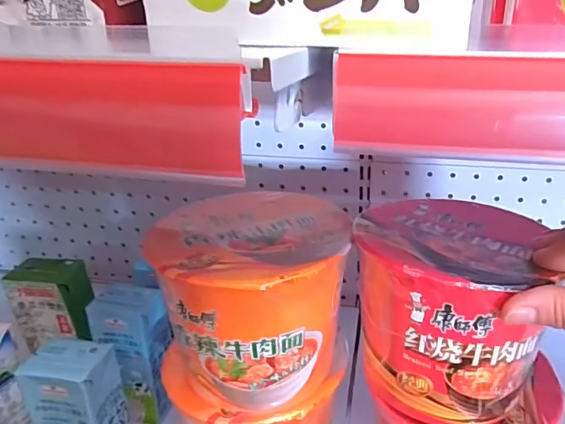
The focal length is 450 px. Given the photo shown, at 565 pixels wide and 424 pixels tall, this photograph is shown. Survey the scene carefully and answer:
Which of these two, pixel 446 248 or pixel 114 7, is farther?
pixel 446 248

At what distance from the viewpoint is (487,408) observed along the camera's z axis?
0.270 meters

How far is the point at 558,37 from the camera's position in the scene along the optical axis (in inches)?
7.01

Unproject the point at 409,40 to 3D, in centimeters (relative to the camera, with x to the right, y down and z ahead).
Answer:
(5.7, -7.6, 19.2)

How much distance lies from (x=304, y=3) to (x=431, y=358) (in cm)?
19.4

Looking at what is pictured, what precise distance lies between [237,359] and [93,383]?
0.121 metres

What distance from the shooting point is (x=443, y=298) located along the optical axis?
8.90 inches

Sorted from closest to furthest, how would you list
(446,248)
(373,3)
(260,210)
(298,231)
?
(373,3), (446,248), (298,231), (260,210)

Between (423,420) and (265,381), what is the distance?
0.099 meters

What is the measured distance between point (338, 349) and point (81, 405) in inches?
7.03

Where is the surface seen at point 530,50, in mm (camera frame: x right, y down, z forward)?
(108, -70, 183)

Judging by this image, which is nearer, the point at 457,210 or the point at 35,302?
the point at 457,210

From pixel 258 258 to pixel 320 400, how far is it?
11.1 centimetres

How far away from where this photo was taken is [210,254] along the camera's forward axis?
0.270 metres

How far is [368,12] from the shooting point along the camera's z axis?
0.629ft

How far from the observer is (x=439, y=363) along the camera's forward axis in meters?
0.244

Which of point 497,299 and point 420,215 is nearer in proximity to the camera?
point 497,299

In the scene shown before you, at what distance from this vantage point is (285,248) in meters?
0.276

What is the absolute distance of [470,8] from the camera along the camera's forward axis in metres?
0.183

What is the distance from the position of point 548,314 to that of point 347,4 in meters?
0.171

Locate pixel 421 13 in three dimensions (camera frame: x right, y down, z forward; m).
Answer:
(0.061, -0.086, 0.188)

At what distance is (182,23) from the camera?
210mm

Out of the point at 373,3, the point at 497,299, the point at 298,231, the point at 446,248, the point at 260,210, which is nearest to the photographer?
the point at 373,3
